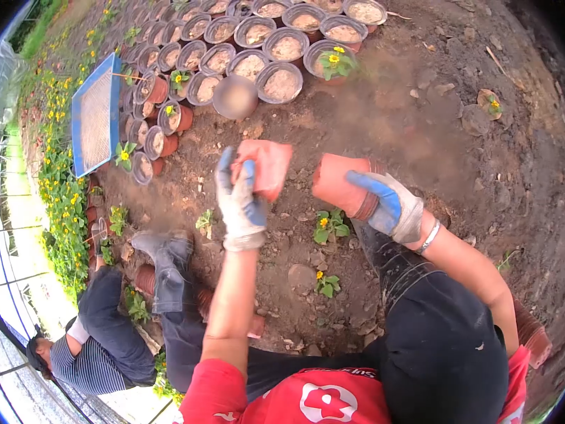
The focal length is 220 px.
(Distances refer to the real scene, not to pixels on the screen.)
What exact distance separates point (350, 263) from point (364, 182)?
280 millimetres

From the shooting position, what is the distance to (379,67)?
376 millimetres

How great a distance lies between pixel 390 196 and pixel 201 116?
1.715ft

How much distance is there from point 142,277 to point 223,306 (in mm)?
507

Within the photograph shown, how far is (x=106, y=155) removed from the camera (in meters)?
0.589

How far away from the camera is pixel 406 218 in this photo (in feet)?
0.848

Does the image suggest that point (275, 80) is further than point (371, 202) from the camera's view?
Yes

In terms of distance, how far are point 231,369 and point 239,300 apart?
11.7cm

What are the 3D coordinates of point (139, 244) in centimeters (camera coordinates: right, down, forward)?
(-46.6, 10.2, 59.2)

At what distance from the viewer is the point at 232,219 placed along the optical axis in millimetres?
318

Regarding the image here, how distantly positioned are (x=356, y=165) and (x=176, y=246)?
1.724 ft

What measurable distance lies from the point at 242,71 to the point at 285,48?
0.115 metres

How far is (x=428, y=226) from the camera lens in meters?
0.248

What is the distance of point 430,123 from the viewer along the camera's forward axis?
375 millimetres

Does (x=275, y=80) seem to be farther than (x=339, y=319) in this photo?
No

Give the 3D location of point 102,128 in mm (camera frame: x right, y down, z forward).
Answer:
(-668, -328, 558)

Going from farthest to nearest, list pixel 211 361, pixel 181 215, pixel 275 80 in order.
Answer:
pixel 181 215, pixel 275 80, pixel 211 361

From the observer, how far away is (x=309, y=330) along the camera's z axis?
0.597 m

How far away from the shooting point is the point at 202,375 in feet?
0.725

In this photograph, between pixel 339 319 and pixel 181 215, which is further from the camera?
pixel 181 215

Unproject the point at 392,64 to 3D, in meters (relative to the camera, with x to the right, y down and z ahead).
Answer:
(0.252, -0.340, 0.361)

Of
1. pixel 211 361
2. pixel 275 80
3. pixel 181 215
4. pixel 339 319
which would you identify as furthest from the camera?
pixel 181 215

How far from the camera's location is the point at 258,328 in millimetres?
572
